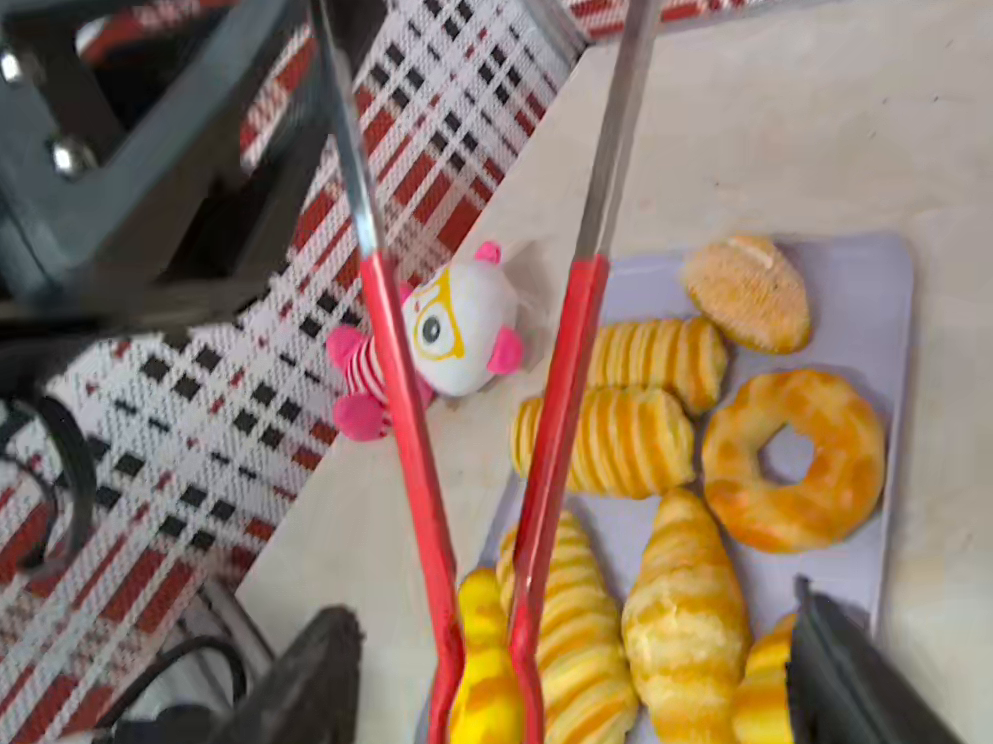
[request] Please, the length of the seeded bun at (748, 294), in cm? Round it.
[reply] 9 centimeters
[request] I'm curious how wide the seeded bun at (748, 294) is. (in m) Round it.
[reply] 0.06 meters
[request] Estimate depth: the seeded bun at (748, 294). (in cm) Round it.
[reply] 43 centimeters
